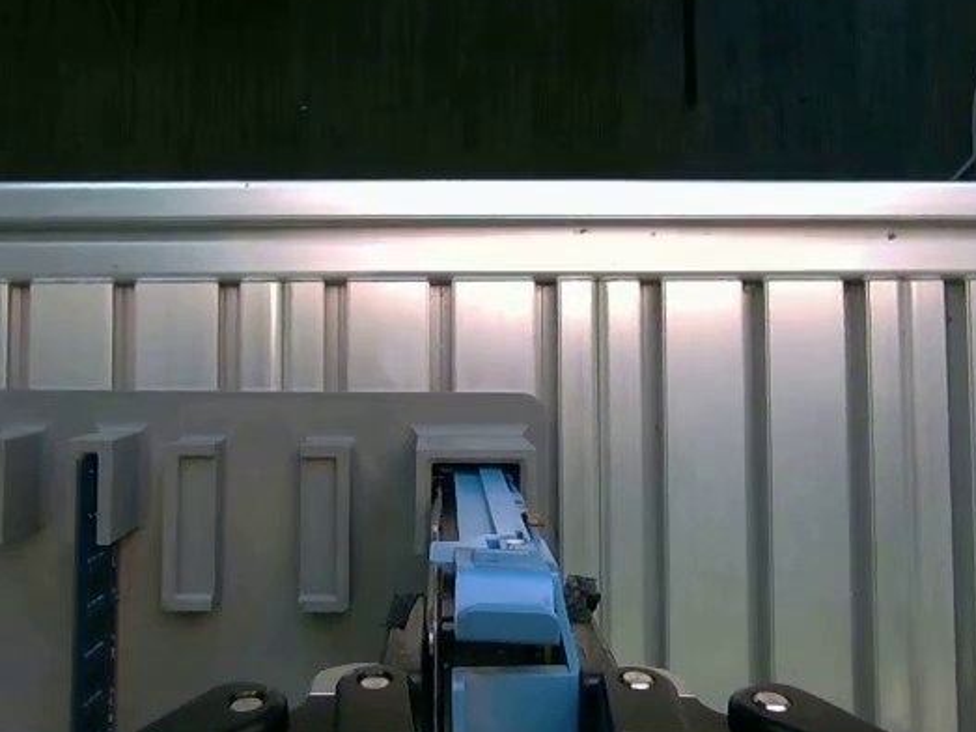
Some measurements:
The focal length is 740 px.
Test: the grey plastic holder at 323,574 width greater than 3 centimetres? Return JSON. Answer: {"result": false}
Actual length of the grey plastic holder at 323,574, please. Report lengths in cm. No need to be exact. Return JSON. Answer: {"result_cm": 6}
